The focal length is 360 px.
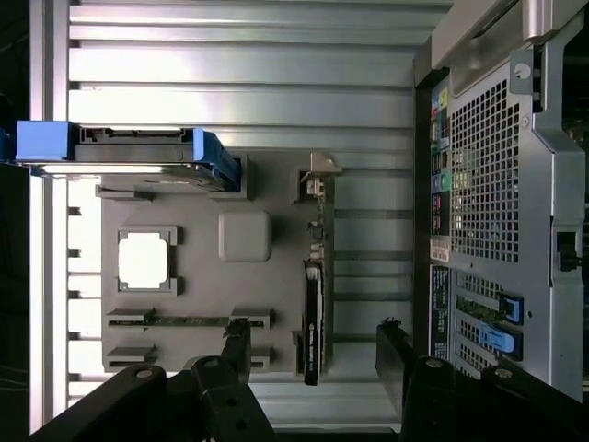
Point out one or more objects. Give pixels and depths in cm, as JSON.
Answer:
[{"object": "memory stick", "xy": [176, 320], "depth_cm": 32.7}, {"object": "gpu", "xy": [313, 319], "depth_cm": 26.7}]

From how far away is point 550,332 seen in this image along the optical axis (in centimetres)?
18.1

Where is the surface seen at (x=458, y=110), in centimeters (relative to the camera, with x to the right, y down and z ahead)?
(12.7, -8.9, 27.8)

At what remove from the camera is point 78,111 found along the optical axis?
0.346 m

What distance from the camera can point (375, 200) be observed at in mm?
347

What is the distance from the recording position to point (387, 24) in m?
0.344

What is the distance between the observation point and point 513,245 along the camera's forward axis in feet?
0.689

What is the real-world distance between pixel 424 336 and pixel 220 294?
19.4cm

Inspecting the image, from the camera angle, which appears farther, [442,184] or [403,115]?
[403,115]

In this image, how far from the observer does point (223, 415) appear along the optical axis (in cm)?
7.9

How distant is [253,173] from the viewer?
33.5 cm

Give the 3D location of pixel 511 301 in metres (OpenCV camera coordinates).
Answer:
(0.126, 0.044, 0.207)

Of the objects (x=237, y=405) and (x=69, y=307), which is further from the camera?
(x=69, y=307)

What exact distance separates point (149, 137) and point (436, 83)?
0.250 m

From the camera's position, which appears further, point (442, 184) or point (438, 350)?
point (438, 350)

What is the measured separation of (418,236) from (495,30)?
0.563 ft

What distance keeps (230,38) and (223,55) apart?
0.060 feet

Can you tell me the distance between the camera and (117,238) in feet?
1.104
